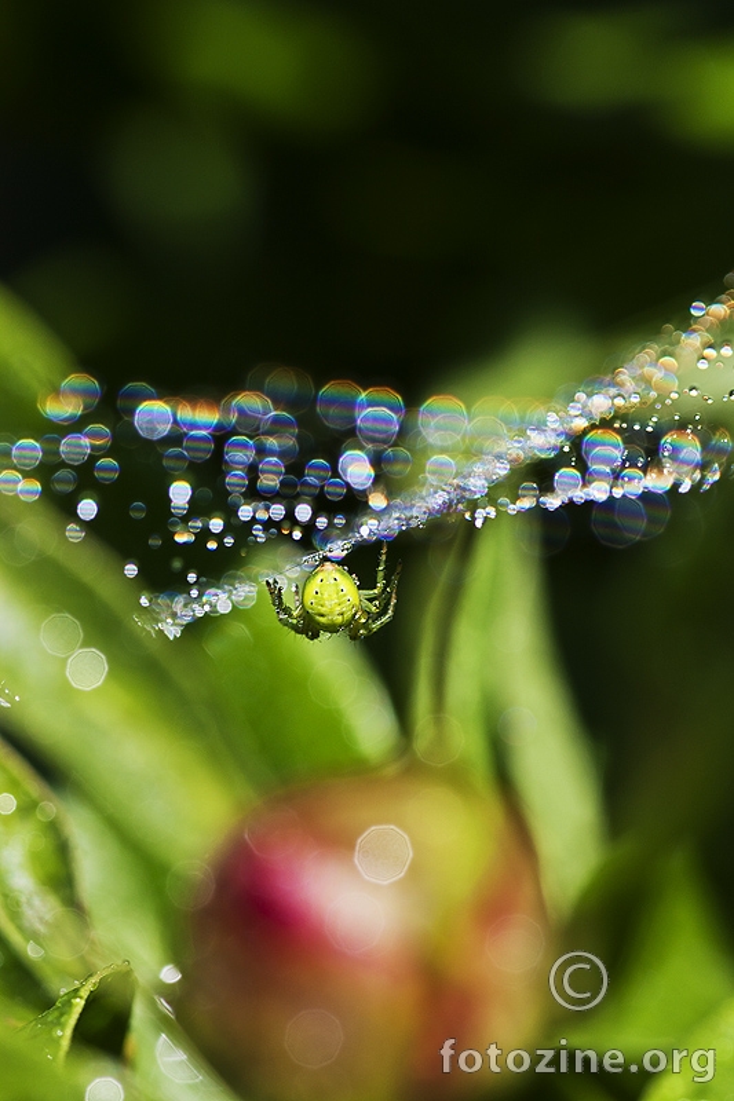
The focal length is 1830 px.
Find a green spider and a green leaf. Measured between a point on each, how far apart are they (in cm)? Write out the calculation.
Green spider: at (338, 602), depth: about 13.2 cm
Green leaf: at (510, 698), depth: about 15.1 cm
Gap in the image plane: about 1.6 cm
Depth gap = 15.1 - 13.2 = 1.9 cm
Distance = sqrt(gap in the image plane^2 + depth gap^2) = sqrt(1.6^2 + 1.9^2) = 2.5 cm
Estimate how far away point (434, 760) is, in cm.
14.3
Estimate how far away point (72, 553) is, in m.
0.14
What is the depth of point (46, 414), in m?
0.15
